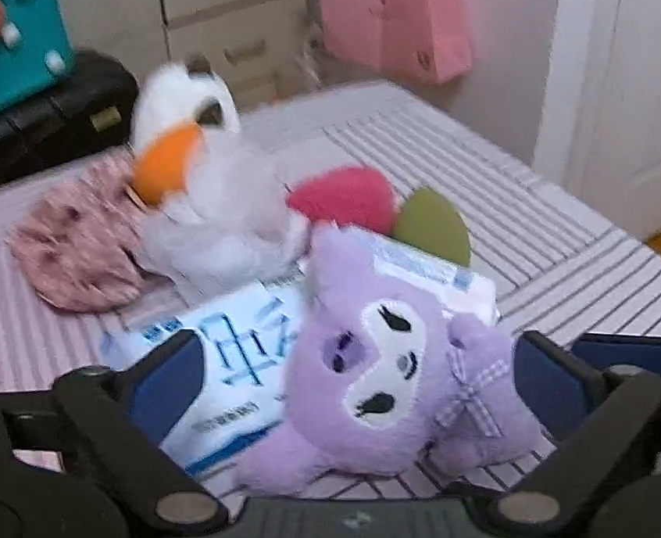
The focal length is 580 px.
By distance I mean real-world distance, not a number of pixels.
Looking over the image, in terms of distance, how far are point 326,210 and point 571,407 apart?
0.204 metres

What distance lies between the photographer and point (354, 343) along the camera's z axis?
210mm

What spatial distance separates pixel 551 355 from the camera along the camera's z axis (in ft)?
0.386

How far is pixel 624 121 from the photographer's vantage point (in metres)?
0.950

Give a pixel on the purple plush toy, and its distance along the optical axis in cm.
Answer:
(387, 369), 20.5 cm

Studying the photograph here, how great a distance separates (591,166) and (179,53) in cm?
83.7

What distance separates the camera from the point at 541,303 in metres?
0.286

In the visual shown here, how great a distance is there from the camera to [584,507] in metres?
0.062

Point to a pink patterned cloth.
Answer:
(74, 252)

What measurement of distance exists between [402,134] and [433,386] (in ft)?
0.828

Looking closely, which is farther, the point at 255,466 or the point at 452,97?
the point at 452,97

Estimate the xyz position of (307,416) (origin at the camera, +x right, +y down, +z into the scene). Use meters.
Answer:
(-0.008, 0.052, 0.202)

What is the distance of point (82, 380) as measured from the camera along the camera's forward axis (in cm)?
10.1

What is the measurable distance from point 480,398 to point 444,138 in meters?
0.250

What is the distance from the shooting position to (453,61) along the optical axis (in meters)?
0.875

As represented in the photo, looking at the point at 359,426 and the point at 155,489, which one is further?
the point at 359,426

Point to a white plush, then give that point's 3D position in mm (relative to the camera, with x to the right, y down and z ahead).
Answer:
[199,182], at (-62, -40, 271)

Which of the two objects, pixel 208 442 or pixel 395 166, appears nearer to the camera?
pixel 208 442

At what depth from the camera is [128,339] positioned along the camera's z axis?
0.243m

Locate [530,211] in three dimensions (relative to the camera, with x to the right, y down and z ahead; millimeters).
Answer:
(123, -34, 344)
